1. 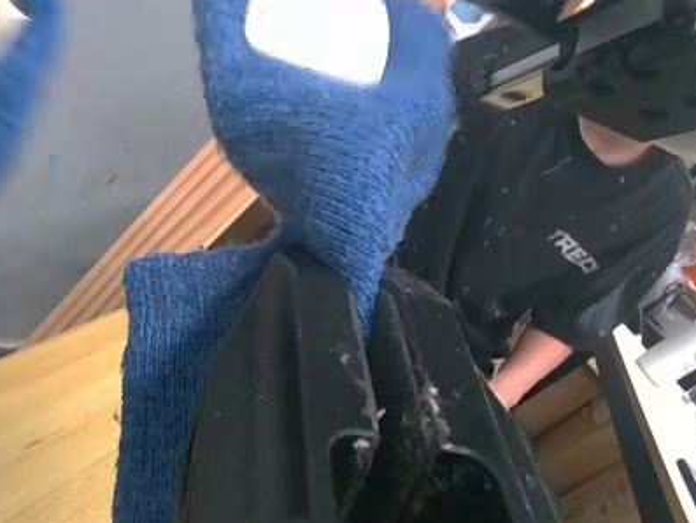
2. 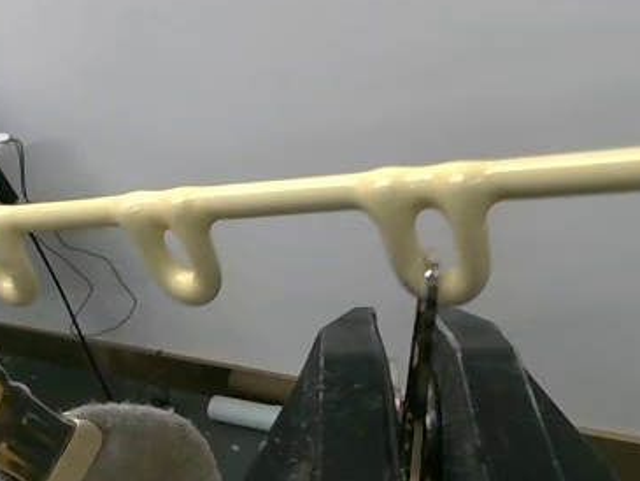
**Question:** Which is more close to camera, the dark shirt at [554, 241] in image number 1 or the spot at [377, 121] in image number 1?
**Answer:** spot at [377, 121] in image number 1

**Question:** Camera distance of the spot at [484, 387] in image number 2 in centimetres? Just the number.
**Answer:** 7.5

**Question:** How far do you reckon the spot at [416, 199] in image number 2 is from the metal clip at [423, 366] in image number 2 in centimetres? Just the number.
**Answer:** 2.2

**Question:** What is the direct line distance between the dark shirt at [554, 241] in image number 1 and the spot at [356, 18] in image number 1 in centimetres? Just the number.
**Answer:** 95.1

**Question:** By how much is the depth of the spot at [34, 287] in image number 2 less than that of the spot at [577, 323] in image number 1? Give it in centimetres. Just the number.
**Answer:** 95.1

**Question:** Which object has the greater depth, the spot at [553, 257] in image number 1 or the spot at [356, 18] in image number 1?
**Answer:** spot at [553, 257] in image number 1

